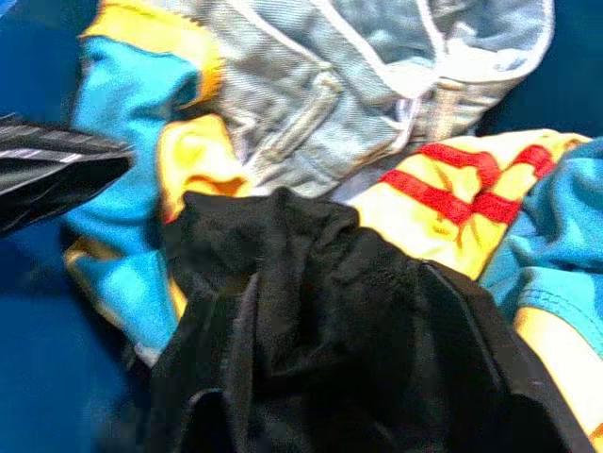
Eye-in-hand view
camera to the black garment @ (320, 302) distance pls
Answer in centimetres.
Answer:
10.4 cm
What's farther from the viewpoint: point (174, 362) or point (516, 245)?
Answer:
Point (516, 245)
Compute the depth of point (60, 58) in camera coordinates. Answer in centimetres.
Answer:
17.9 cm
